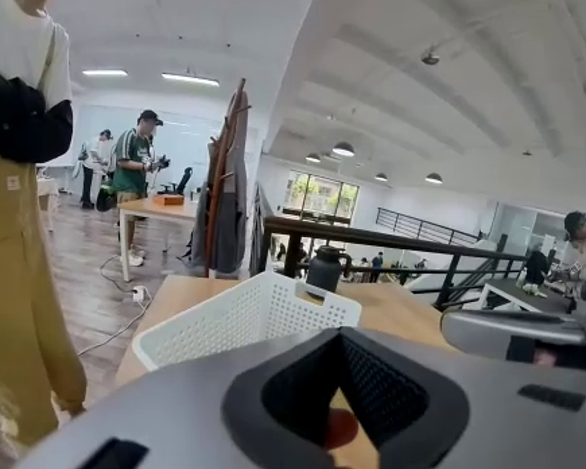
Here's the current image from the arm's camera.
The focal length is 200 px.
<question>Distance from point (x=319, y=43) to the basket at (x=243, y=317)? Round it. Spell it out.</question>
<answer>One hundred fifty-five centimetres</answer>
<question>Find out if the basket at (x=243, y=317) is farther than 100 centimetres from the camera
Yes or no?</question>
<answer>No</answer>
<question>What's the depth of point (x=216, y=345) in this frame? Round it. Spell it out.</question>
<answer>Thirty-seven centimetres</answer>
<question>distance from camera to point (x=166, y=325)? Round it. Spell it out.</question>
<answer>Twenty-seven centimetres</answer>
